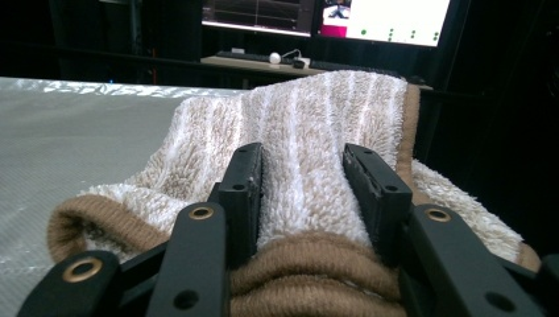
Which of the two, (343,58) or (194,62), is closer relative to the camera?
(194,62)

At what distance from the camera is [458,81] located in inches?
42.57

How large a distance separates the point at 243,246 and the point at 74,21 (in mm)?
1639

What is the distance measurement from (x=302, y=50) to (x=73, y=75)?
3.714 ft

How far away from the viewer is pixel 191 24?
1477 millimetres

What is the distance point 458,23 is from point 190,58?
1.246m

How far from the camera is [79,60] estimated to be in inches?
50.68

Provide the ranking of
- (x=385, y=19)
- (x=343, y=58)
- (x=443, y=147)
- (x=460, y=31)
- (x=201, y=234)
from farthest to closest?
(x=343, y=58), (x=385, y=19), (x=443, y=147), (x=460, y=31), (x=201, y=234)

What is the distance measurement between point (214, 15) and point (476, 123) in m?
1.277

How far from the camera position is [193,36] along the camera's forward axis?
58.63 inches

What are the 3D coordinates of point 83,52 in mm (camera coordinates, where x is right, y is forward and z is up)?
(-787, 1145, 428)

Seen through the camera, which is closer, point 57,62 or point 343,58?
point 57,62

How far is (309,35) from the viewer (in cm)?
152.8

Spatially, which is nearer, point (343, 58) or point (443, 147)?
point (443, 147)

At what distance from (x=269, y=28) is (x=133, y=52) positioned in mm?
950

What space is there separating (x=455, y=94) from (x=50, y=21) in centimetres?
163.6

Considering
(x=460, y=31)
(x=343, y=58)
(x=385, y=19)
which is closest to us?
(x=460, y=31)

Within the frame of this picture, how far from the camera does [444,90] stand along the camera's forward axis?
111.3 centimetres

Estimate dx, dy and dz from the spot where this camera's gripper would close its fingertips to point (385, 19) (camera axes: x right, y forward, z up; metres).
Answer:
(0.511, 1.278, 0.685)

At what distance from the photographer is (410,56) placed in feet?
5.614

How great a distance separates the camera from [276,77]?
119.5 centimetres

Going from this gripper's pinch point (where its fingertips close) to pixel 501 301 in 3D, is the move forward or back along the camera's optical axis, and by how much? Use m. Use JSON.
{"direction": "back", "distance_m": 0.064}

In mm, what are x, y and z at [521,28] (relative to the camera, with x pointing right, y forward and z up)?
(787, 924, 422)

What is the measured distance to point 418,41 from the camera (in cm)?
138.6

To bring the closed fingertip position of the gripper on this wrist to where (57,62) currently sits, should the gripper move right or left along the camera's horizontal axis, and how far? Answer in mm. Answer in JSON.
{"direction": "left", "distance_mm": 958}

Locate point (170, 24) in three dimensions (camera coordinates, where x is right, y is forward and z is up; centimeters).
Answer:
(-61.0, 160.6, 75.4)

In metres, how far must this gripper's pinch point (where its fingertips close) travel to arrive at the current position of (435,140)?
1.223
